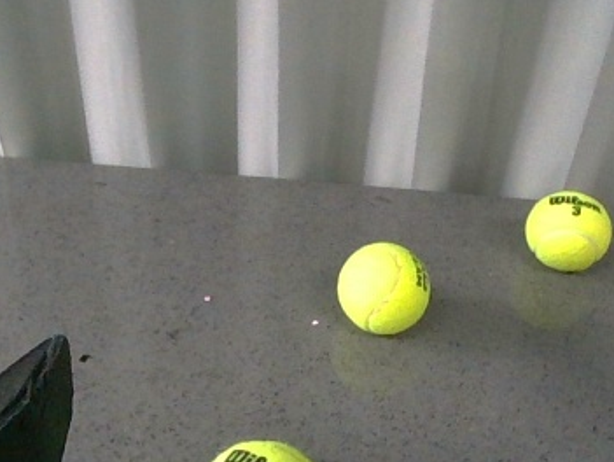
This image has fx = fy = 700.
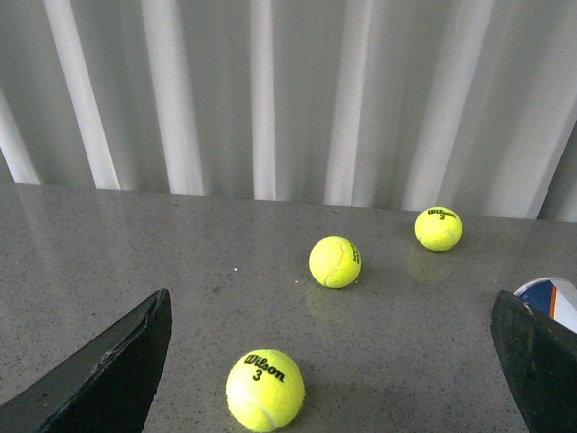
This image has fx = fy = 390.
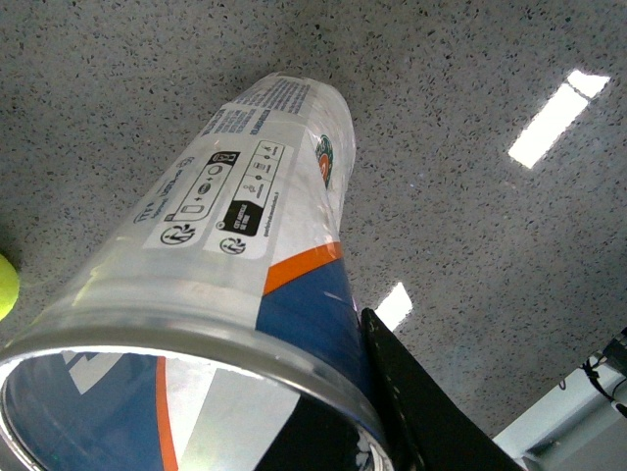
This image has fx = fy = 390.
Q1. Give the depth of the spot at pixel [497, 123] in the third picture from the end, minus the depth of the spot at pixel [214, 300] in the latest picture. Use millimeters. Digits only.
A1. 630

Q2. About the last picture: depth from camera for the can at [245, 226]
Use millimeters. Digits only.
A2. 78

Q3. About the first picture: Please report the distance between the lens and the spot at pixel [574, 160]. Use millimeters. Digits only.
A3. 683

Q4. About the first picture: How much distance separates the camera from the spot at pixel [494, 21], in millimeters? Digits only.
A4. 635

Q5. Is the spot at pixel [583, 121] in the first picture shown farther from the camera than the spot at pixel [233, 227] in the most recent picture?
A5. yep

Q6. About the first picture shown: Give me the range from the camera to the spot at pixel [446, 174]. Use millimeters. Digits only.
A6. 718

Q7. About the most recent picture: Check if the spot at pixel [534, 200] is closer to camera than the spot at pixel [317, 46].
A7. nope

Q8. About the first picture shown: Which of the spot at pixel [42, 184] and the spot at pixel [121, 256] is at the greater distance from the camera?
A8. spot at pixel [42, 184]

